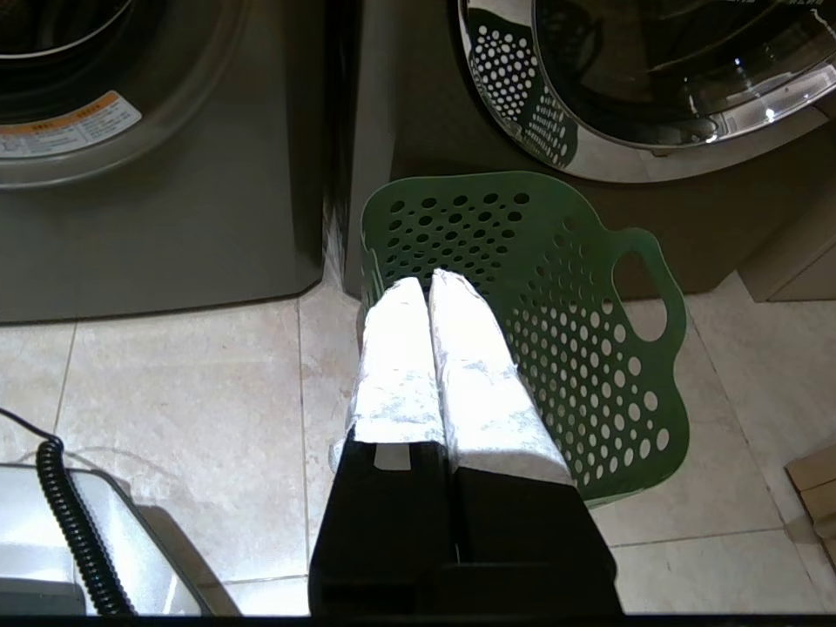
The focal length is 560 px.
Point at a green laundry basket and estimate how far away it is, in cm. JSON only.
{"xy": [503, 227], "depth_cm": 74.8}
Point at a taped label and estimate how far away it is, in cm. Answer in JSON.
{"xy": [54, 136], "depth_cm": 61.2}
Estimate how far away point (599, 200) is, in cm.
73.7
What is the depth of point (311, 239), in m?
0.836
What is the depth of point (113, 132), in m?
0.614
